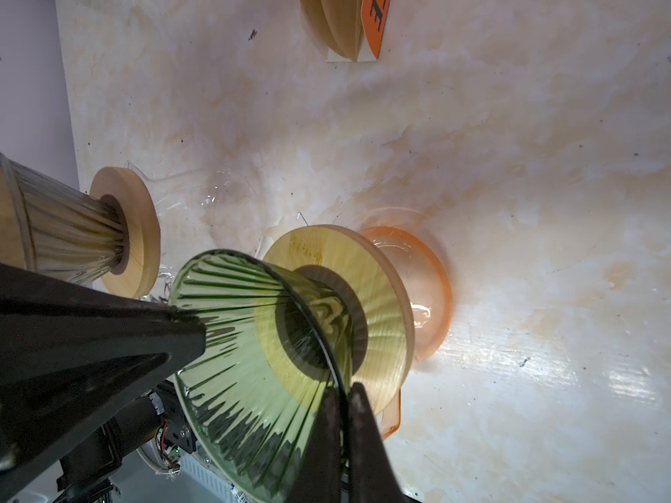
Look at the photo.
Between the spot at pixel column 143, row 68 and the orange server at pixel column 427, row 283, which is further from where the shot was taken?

the spot at pixel column 143, row 68

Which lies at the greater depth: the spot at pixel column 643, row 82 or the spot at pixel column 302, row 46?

the spot at pixel column 302, row 46

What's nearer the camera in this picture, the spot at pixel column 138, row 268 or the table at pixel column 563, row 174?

the table at pixel column 563, row 174

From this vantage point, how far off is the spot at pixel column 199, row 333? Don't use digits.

thirteen centimetres

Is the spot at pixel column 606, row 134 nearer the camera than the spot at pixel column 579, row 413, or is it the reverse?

the spot at pixel column 606, row 134

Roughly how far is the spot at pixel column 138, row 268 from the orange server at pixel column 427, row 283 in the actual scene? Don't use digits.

twenty-two centimetres

